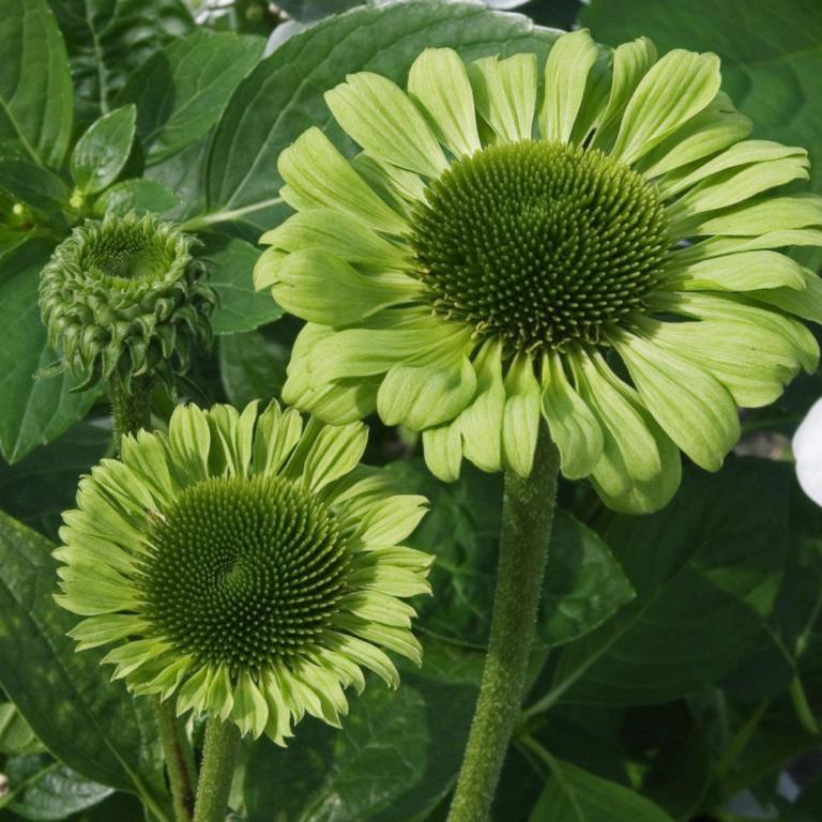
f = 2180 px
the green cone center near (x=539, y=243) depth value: 30.2 cm.
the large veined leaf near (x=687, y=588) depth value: 40.4 cm.
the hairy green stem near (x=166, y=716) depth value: 32.3 cm.
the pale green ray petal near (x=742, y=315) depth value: 29.0 cm.
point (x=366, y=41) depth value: 37.2 cm.
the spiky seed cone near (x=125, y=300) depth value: 29.6 cm.
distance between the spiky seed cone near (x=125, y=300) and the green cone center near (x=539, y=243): 5.7 cm.
